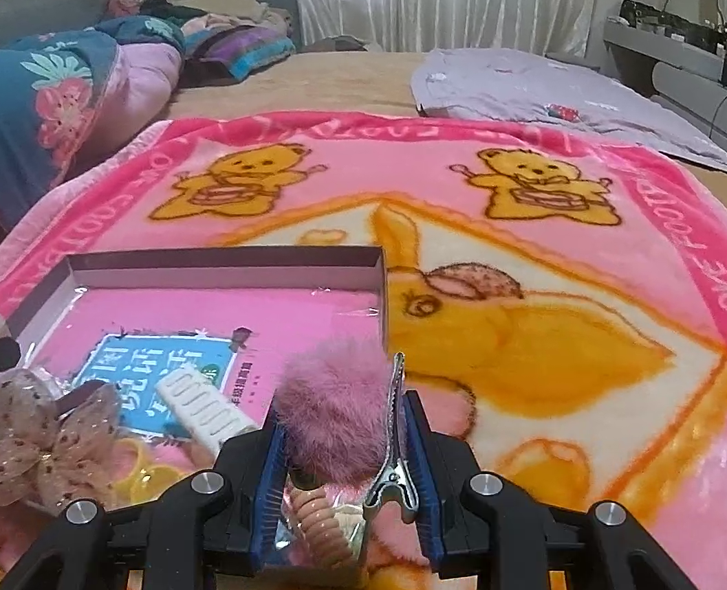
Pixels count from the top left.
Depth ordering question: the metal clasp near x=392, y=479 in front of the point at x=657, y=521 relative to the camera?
yes

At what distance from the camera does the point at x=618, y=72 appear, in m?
2.120 m

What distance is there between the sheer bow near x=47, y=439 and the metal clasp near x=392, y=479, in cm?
19.5 cm

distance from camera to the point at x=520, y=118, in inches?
25.9 in

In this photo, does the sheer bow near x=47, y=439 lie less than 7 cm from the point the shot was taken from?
no

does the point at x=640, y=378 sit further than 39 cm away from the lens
no

